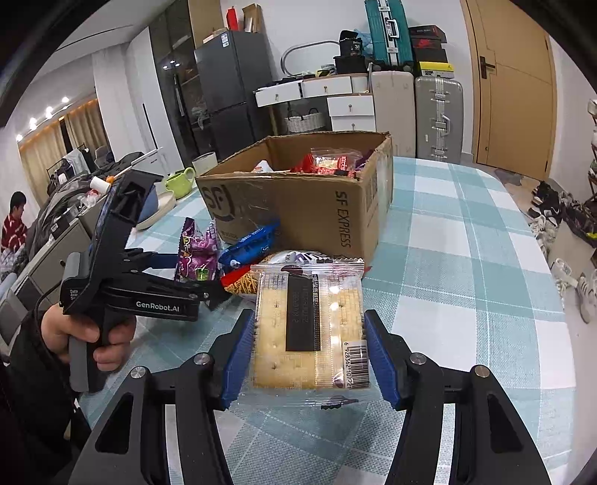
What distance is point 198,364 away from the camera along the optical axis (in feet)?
0.230

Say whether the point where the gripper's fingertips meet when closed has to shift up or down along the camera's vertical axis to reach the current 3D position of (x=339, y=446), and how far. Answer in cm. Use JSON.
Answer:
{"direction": "down", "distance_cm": 9.4}

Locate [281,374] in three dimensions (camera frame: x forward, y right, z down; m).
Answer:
(0.104, -0.014, 0.057)

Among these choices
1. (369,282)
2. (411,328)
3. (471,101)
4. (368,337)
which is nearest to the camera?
(368,337)

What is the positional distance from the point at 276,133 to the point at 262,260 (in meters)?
2.350

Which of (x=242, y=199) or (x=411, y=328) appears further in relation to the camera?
(x=242, y=199)

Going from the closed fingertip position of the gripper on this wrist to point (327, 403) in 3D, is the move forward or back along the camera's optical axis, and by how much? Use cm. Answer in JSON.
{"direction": "back", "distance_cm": 2.3}

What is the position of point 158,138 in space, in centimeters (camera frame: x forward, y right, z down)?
(252.4, -225.1, -179.7)

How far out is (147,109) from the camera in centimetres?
219.4

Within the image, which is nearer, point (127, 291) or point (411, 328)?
point (127, 291)

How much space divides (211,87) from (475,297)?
2684 mm

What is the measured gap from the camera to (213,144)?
2.401 m

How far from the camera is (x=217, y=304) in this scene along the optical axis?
0.240 metres

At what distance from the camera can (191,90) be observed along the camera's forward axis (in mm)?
1925

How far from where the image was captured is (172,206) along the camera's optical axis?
71.4 cm

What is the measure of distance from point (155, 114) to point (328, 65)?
2.495 metres

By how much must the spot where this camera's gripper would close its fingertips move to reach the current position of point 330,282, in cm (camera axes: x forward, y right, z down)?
(0.4, 1.1, -2.3)

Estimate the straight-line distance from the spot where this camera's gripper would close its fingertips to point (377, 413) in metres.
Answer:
0.090

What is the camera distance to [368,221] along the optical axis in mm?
196

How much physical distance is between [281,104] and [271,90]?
0.815ft

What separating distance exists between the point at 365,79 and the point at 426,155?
773mm

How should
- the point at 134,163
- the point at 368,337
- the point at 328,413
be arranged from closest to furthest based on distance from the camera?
the point at 368,337 < the point at 328,413 < the point at 134,163

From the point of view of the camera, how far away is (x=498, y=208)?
0.973 feet

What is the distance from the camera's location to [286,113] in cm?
195.8

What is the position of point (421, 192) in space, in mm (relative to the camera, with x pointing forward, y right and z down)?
(365, 201, -120)

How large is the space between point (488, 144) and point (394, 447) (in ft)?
8.258

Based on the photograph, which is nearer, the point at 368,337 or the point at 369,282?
the point at 368,337
